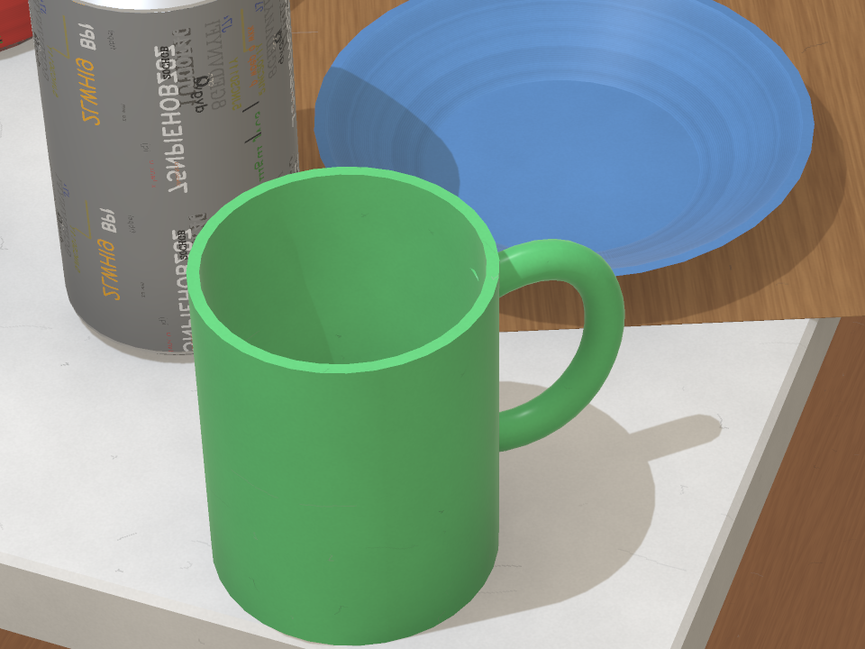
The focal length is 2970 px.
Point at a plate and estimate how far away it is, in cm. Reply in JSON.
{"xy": [578, 119], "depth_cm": 86.8}
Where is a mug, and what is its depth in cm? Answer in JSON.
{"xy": [377, 445], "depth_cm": 67.9}
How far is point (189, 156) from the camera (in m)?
0.75
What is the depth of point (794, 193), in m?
0.85
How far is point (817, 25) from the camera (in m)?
0.91
